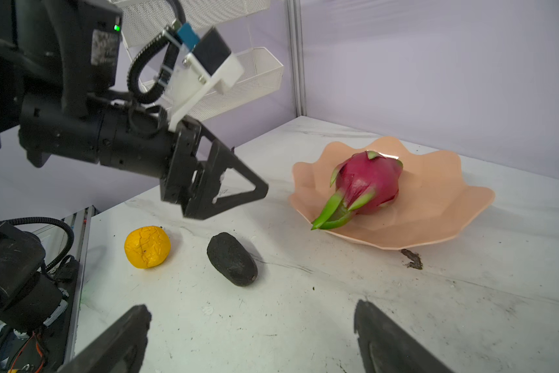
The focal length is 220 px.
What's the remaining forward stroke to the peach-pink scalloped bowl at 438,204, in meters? 0.203 m more.
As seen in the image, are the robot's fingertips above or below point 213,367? The robot's fingertips appear above point 213,367 in the image.
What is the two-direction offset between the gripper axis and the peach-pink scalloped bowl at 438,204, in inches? Move the gripper 10.7 in right and 2.8 in down.
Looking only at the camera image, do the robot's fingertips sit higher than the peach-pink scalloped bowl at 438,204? No.
